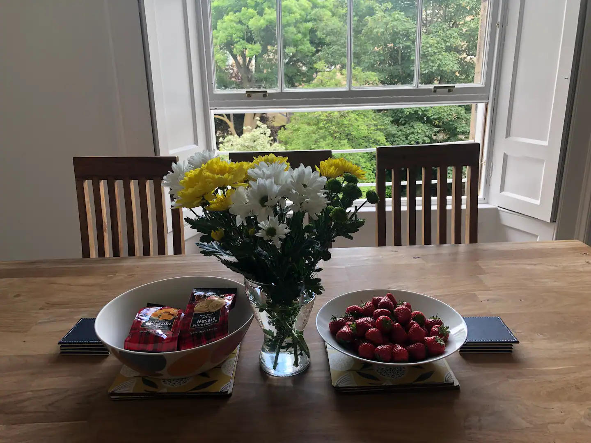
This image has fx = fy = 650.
the glass vase camera range: 113.7 centimeters
object width the flower bouquet: 34.9 centimeters
the red tartan packaging seen at column 205, row 316 physical width: 8.6 centimeters
closer to camera (the red tartan packaging seen at column 205, row 316 vs the flower bouquet): the flower bouquet
viewer distance to the white bowl of strawberries: 112.9 centimeters
